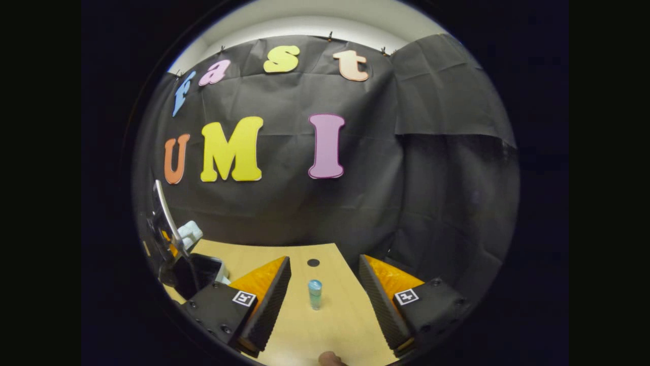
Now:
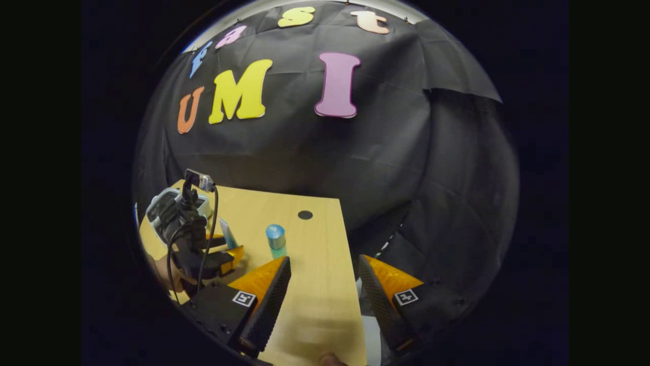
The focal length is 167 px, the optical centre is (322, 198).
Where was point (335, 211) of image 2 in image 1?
[337, 255]
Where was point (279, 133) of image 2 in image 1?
[276, 194]
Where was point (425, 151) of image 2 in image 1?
[401, 191]
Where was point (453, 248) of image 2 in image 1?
[440, 263]
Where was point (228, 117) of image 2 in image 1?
[223, 177]
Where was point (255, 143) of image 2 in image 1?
[253, 203]
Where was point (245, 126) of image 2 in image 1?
[242, 188]
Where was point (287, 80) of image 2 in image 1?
[280, 143]
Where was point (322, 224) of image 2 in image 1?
[330, 268]
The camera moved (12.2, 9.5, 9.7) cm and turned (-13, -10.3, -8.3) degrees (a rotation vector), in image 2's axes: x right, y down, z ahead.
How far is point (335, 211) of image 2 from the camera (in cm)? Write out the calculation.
In image 1: (337, 255)
Lens distortion: too large to triangulate
Depth ≈ 67.6 cm
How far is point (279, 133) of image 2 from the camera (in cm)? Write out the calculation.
In image 1: (276, 194)
Lens distortion: too large to triangulate
Depth ≈ 62.9 cm
